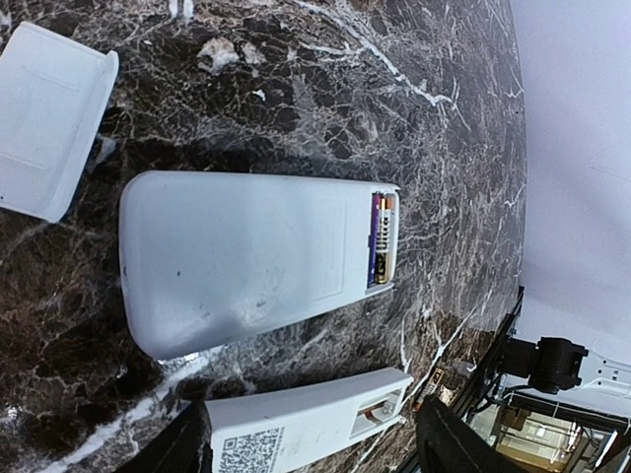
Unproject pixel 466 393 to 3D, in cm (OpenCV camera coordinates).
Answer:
(22.3, 21.8, 40.3)

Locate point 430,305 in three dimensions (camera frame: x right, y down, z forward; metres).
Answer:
(0.096, 0.053, 0.249)

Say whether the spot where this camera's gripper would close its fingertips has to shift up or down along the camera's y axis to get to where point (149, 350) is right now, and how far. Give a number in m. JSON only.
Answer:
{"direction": "up", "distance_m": 0.023}

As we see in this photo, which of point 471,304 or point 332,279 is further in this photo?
point 471,304

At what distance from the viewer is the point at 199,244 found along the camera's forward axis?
0.298 ft

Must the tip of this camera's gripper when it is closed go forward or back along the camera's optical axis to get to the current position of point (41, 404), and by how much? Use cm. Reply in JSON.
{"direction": "back", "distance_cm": 2.0}

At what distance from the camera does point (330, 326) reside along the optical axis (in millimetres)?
164

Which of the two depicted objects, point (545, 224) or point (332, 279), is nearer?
point (332, 279)

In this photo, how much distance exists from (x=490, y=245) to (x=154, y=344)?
1.259 ft

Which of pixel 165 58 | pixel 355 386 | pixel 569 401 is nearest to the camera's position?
pixel 165 58

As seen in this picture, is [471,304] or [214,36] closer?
[214,36]

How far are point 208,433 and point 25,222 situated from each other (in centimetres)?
8.1

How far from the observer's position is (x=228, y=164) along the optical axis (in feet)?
0.373

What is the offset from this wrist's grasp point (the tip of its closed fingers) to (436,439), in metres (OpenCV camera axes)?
(0.032, -0.001, -0.018)

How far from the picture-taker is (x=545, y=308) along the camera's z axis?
0.595 metres

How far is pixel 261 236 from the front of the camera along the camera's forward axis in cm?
10.6

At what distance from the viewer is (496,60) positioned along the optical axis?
1.142 feet

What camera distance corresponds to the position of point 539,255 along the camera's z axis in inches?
23.10

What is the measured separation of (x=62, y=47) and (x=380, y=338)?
210 millimetres

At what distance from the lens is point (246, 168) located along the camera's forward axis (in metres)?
0.119

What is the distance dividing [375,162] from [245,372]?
0.399 feet

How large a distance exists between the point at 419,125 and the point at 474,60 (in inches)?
6.48

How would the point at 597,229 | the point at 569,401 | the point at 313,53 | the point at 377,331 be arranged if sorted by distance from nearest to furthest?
1. the point at 313,53
2. the point at 377,331
3. the point at 597,229
4. the point at 569,401

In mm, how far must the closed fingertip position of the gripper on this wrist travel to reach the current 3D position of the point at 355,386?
77

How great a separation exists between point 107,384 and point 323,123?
133 millimetres

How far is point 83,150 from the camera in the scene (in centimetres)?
7.2

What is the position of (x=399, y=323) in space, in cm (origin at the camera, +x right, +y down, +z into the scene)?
(6.2, 5.8, 21.6)
